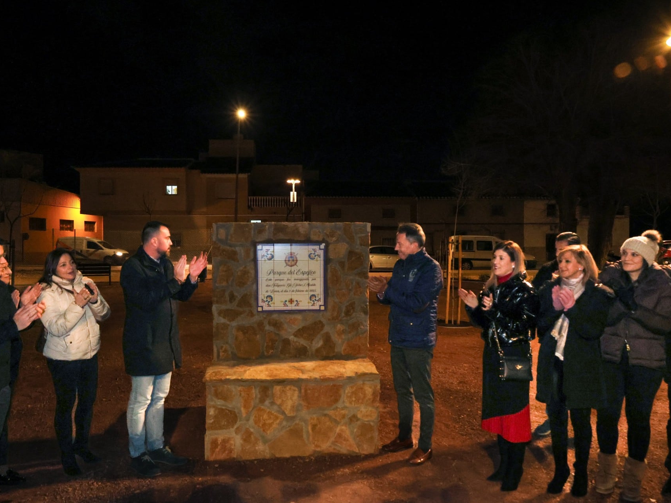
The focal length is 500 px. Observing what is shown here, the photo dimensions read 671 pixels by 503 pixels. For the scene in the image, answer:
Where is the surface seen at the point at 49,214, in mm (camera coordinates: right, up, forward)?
(-19108, 2448, 33046)

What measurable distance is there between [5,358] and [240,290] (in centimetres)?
182

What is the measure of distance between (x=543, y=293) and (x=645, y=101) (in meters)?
18.1

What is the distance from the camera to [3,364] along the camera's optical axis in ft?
11.3

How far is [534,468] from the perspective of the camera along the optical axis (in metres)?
4.02

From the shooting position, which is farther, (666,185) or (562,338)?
(666,185)

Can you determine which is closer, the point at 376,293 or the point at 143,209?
the point at 376,293

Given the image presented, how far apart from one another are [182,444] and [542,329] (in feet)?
10.2

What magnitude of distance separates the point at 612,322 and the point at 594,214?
19.0 metres

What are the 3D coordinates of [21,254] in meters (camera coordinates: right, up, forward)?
(-18.21, -0.18, 28.60)

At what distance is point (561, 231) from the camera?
19.9 m

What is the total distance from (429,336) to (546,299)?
3.07 feet

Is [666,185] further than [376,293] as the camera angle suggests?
Yes

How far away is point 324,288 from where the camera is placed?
4519 millimetres

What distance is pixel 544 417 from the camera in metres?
5.12

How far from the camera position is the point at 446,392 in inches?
228

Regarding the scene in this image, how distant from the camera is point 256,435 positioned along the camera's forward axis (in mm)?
4051

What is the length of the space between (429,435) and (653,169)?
61.0ft

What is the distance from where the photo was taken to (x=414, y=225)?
4392mm

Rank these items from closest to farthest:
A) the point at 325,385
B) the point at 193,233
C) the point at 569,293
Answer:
the point at 569,293, the point at 325,385, the point at 193,233

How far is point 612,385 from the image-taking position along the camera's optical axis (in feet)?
11.9

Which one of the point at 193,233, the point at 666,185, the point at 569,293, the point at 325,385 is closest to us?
the point at 569,293

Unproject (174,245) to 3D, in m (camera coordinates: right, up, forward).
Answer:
(-10.08, 0.37, 31.17)
